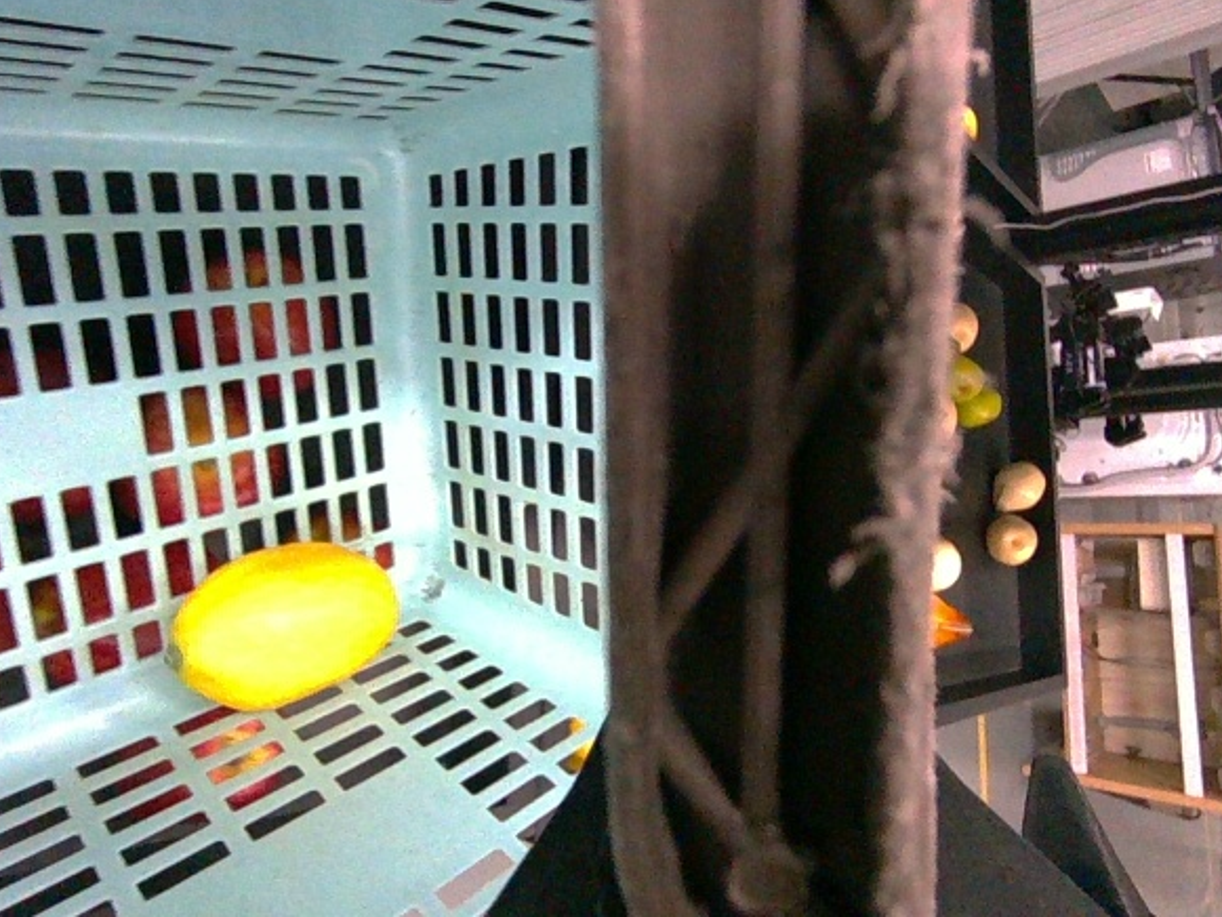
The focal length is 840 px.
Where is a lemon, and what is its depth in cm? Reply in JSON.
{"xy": [289, 625], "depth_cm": 29.8}
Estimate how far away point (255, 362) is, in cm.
31.1
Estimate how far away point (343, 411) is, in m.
0.340
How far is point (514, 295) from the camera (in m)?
0.311
